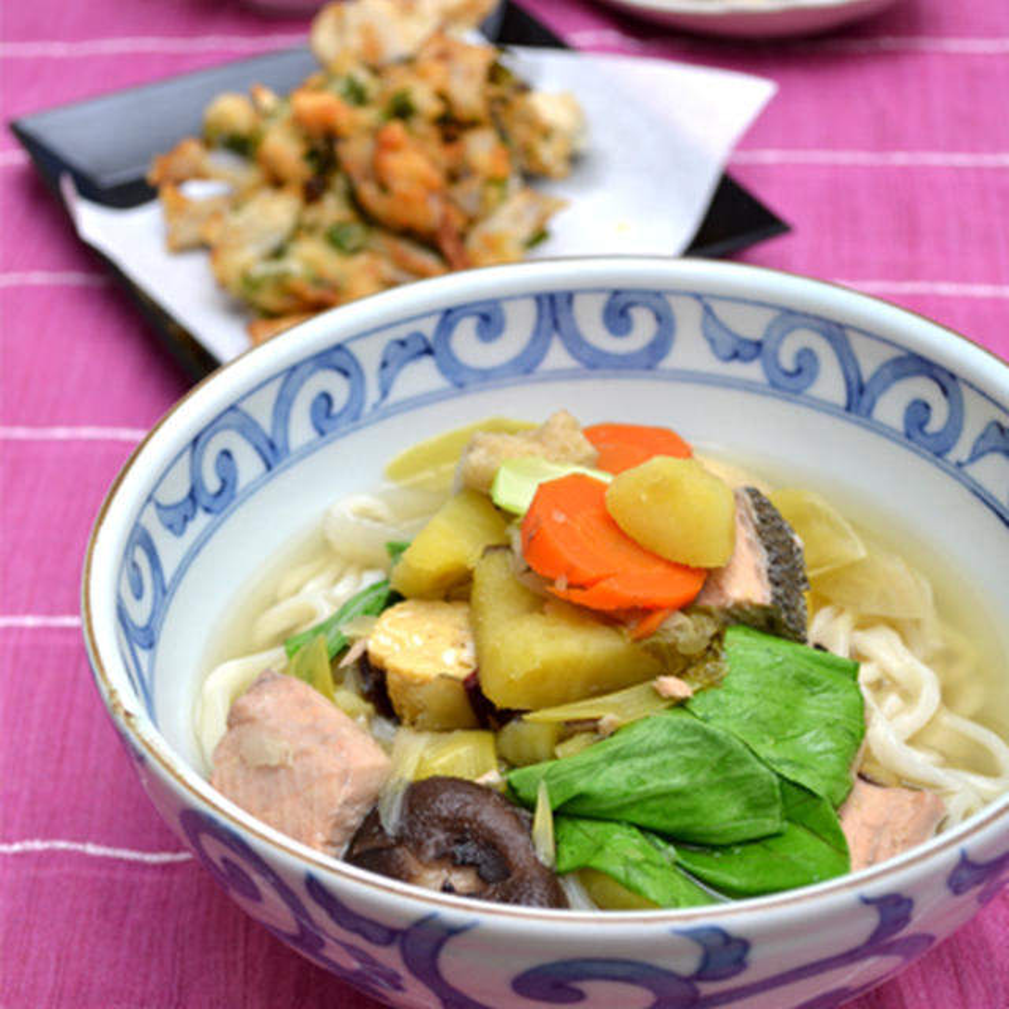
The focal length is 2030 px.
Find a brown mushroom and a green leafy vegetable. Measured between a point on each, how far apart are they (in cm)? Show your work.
Brown mushroom: pixel (459, 845), depth ≈ 37.0 cm
Green leafy vegetable: pixel (666, 781), depth ≈ 37.0 cm
Gap across the image ≈ 3.9 cm
Depth gap = 37.0 - 37.0 = 0.0 cm
Straight-line distance = √(gap across the image² + depth gap²) = √(3.9² + 0.0²) = 3.9 cm
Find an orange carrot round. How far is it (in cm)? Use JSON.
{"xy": [598, 552], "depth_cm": 39.5}
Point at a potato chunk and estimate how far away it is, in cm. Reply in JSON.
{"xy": [544, 644], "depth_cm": 38.8}
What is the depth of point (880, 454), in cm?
45.4
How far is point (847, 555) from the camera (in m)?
0.439
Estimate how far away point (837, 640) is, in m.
0.447
